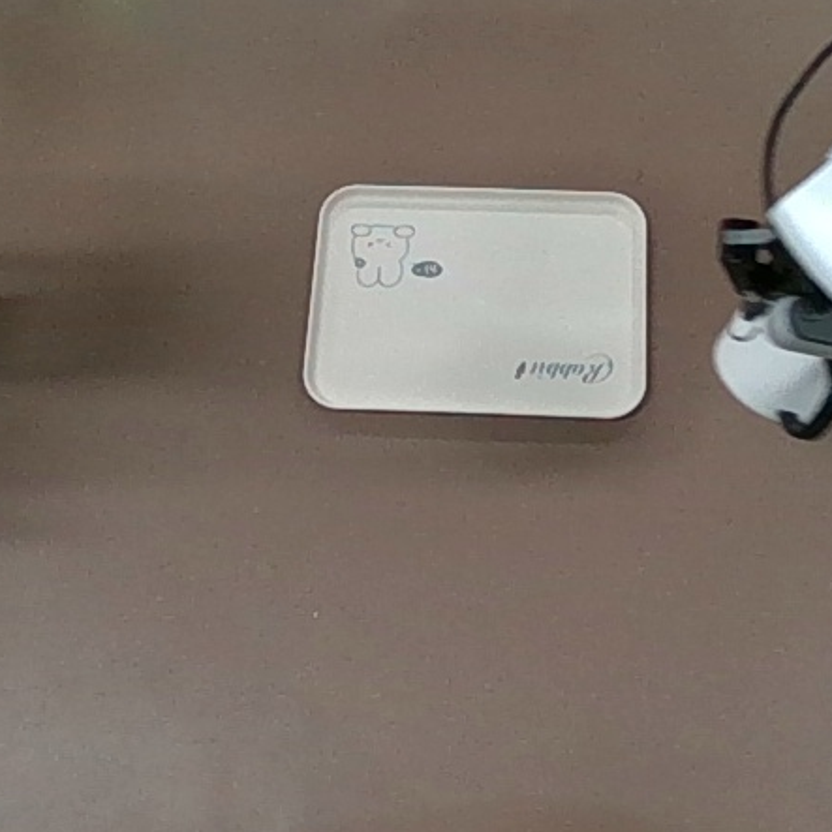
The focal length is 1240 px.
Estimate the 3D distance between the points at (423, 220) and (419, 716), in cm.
44.6
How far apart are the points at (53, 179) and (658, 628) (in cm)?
70.4
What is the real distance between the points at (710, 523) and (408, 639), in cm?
27.5
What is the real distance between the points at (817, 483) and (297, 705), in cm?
47.8
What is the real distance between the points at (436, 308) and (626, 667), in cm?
35.8
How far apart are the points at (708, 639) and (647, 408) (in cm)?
20.3
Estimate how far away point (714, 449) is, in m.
1.083
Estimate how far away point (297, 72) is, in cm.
123.0
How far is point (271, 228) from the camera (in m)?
1.172
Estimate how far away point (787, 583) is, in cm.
104.8
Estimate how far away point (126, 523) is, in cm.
107.5
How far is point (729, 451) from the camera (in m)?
1.085
